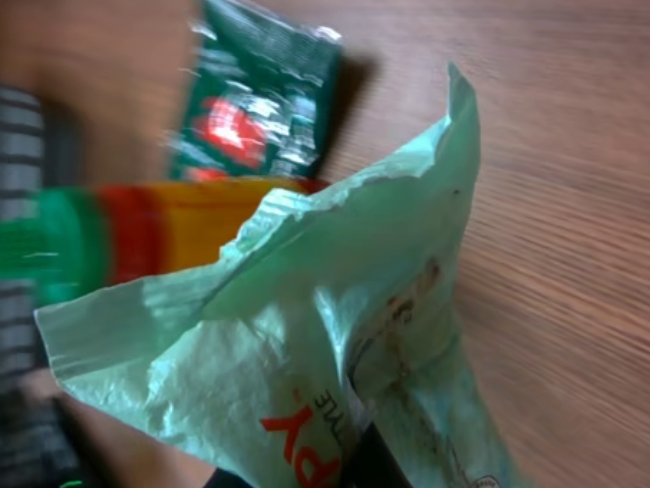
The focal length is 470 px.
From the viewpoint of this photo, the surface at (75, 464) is 48.0 centimetres away.
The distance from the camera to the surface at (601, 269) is 17.7 centimetres.
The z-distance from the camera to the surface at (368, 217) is 8.0 centimetres.
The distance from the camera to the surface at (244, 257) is 7.0 centimetres.
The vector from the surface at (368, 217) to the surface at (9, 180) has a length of 50.0 centimetres.
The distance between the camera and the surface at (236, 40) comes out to 28.3 centimetres.
